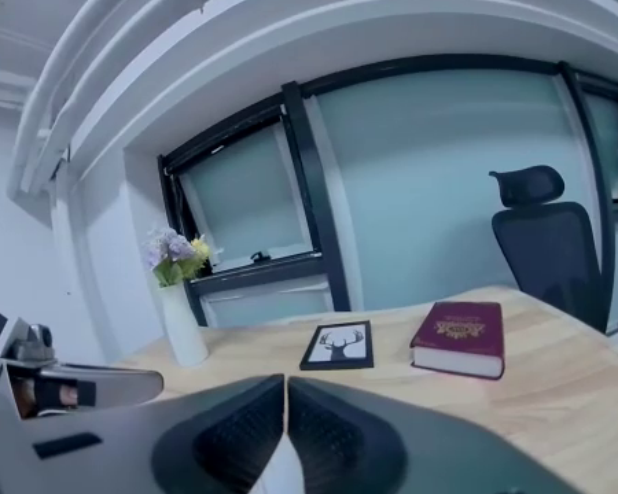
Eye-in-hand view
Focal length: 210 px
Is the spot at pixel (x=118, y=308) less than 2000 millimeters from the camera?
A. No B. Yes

B. Yes

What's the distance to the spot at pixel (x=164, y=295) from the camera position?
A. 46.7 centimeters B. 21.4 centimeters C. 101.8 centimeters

A. 46.7 centimeters

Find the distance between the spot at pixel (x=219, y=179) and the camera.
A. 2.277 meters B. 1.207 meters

B. 1.207 meters

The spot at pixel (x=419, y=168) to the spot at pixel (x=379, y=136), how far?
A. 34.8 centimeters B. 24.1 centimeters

B. 24.1 centimeters

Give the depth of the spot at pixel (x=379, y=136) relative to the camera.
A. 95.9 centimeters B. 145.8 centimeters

A. 95.9 centimeters

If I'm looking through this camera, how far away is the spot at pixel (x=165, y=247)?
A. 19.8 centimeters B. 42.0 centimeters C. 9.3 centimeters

B. 42.0 centimeters

